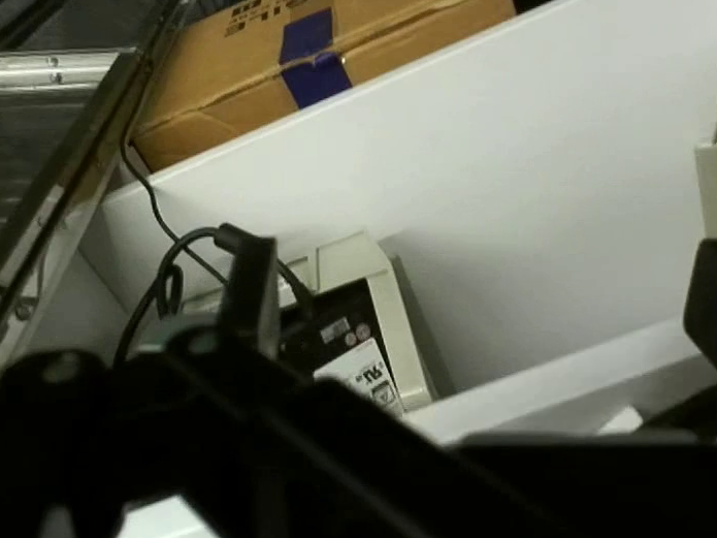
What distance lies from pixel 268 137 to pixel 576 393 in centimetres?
35.1

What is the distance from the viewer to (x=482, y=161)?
0.547m

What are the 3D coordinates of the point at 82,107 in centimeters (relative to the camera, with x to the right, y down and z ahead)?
(-22.0, -12.8, 59.5)

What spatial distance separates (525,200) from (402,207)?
91mm

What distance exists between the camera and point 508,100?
1.733 feet

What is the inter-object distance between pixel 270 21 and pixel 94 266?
1.008 feet

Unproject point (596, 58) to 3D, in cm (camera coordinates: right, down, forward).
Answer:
(16.4, -14.6, 51.7)

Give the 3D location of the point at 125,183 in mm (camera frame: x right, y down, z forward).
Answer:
(-176, -65, 567)

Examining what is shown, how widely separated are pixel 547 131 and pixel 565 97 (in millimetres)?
27

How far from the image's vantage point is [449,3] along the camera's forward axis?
1.911 ft

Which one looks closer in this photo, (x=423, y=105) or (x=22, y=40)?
(x=423, y=105)

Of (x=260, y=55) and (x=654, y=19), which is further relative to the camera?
(x=260, y=55)

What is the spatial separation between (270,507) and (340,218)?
1.553ft

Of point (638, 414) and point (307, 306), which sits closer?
point (638, 414)

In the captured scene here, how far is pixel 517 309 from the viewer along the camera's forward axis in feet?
2.010

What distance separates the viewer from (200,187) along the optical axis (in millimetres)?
550

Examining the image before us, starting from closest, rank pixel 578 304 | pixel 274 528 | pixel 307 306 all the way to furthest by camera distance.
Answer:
1. pixel 274 528
2. pixel 307 306
3. pixel 578 304

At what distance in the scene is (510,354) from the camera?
2.094ft

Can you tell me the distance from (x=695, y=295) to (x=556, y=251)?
0.432m

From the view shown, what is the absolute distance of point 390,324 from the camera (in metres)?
0.447

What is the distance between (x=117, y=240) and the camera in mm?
558

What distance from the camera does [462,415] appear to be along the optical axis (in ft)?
0.809

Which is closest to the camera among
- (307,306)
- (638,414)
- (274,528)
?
(274,528)
